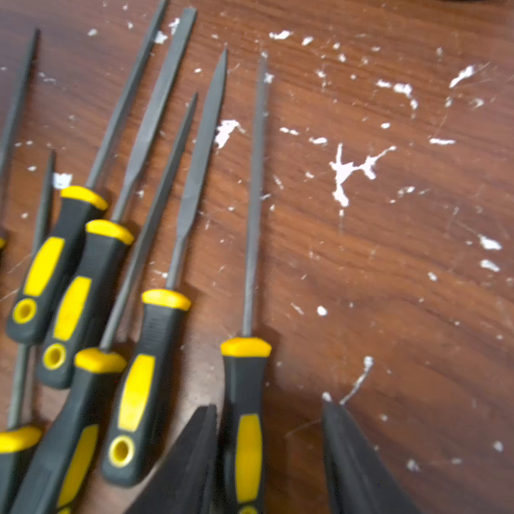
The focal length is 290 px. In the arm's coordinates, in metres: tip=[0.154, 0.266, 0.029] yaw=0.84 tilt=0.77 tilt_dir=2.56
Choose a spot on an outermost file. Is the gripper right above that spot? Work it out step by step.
Outermost file: at (244, 401)
Going straight down, the gripper lands at: (252, 422)
Offset right in the picture ~ -0.003 m
Offset up in the picture ~ 0.006 m
Picture right, in the arm's axes = (cos(yaw), sin(yaw)) = (cos(0.84), sin(0.84)) = (0.667, 0.745)
Picture up, in the arm's axes = (-sin(yaw), cos(yaw)) = (-0.745, 0.667)
Move = offset right * picture right + offset up * picture up = -0.003 * (0.667, 0.745) + 0.006 * (-0.745, 0.667) = (-0.006, 0.002) m
Target = tip + move = (0.154, 0.266) + (-0.006, 0.002) = (0.148, 0.268) m
Length of the move = sqrt((-0.006)**2 + 0.002**2) = 0.006 m
Lined up (within 0.02 m)? 0.006 < 0.02, so yes
